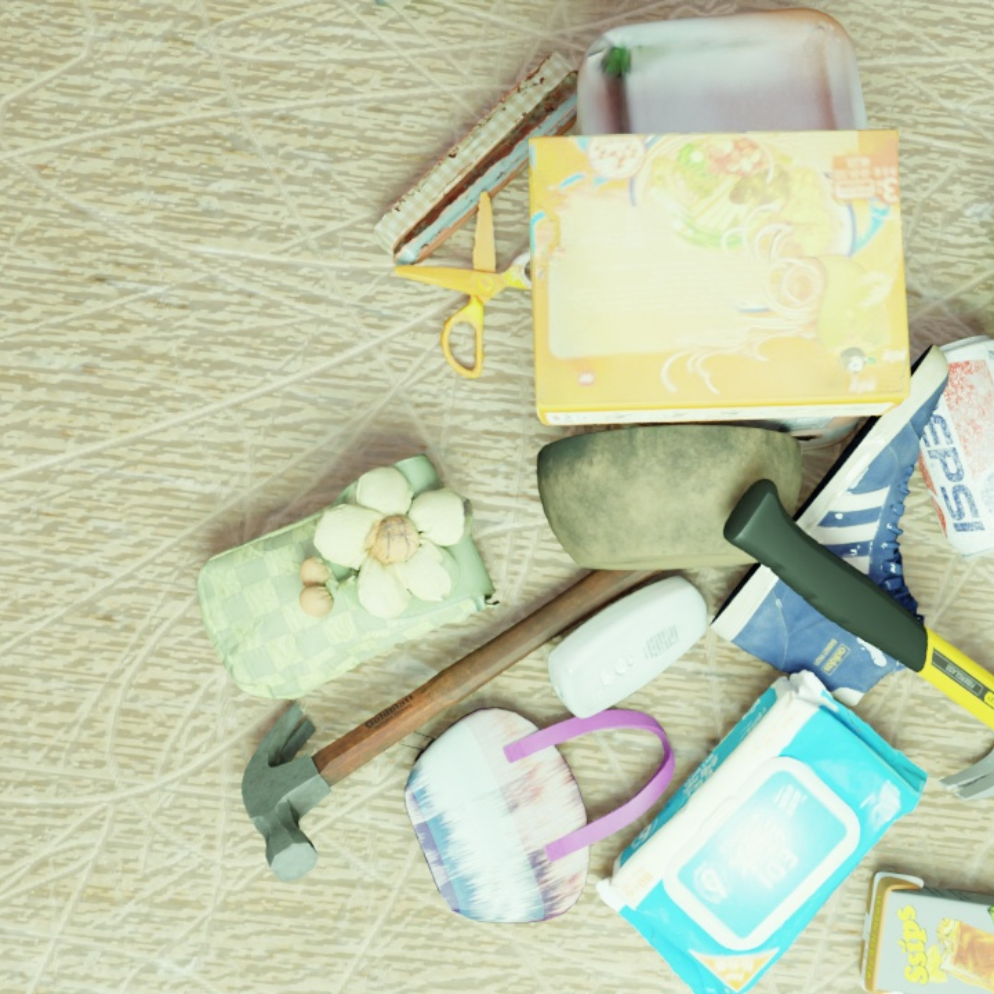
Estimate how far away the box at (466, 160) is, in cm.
86.7
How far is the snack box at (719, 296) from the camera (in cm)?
68.6
